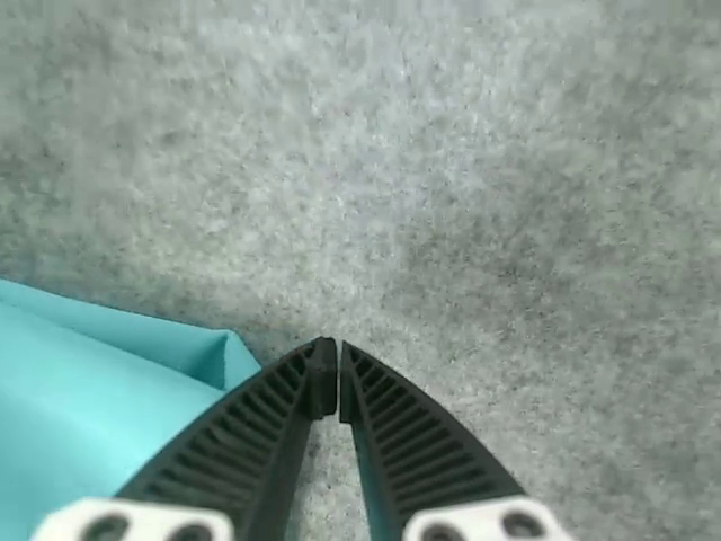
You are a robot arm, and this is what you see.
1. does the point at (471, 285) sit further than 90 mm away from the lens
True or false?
true
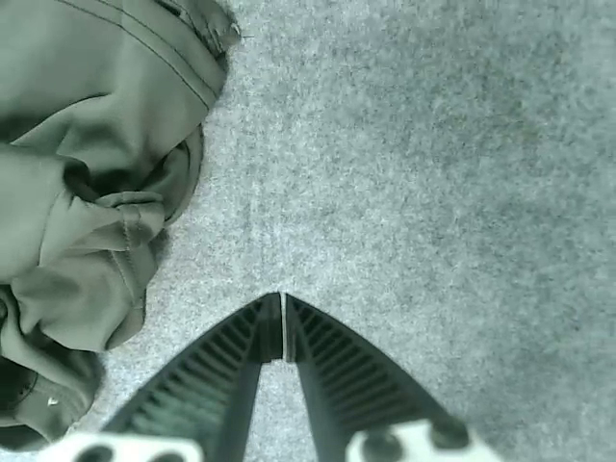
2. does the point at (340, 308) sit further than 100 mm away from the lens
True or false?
true
